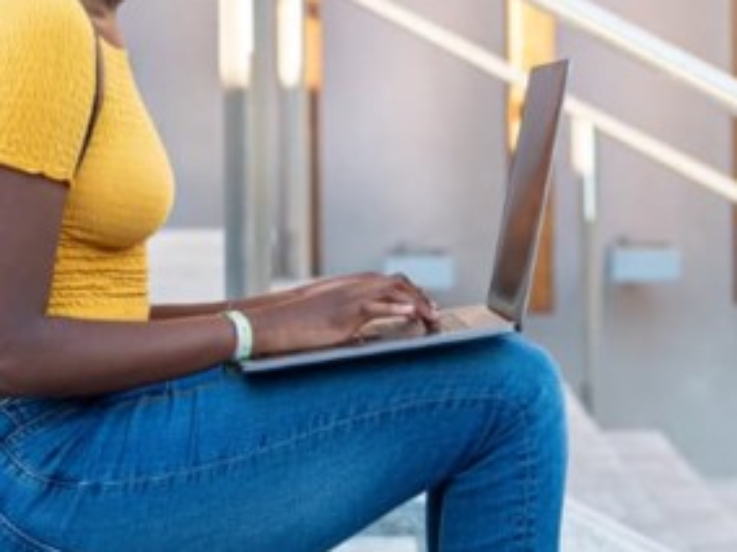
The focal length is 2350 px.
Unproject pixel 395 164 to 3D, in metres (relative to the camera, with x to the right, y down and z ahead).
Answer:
(0.07, -0.27, 5.63)

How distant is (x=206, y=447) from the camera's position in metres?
1.66

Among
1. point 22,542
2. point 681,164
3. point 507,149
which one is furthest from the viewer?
point 507,149

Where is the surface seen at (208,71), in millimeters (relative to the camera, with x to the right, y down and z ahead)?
(-377, -485, 5581)

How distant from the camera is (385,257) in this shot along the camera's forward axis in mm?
5517

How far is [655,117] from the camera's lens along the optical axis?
5.63m

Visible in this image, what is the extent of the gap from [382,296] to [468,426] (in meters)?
0.13

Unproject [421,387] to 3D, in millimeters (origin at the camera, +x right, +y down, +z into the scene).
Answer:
(38, 80, 1689)

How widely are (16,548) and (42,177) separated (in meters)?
0.27

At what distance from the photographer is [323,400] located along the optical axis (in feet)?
5.52

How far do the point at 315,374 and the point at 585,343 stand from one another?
307 cm

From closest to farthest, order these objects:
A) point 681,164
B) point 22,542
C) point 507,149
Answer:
point 22,542 → point 681,164 → point 507,149

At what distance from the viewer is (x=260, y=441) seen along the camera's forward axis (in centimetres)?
167

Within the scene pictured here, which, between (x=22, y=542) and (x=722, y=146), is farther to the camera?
(x=722, y=146)

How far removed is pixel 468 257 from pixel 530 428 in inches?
156

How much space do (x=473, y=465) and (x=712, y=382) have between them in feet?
13.6

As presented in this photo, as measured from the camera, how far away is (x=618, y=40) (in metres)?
2.52

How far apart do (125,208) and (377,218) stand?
3955 mm

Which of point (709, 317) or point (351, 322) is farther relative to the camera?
point (709, 317)

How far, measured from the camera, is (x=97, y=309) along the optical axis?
1710 millimetres

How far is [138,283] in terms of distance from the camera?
1.76 metres

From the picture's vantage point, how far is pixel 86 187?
1.66 meters

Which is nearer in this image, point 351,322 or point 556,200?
point 351,322
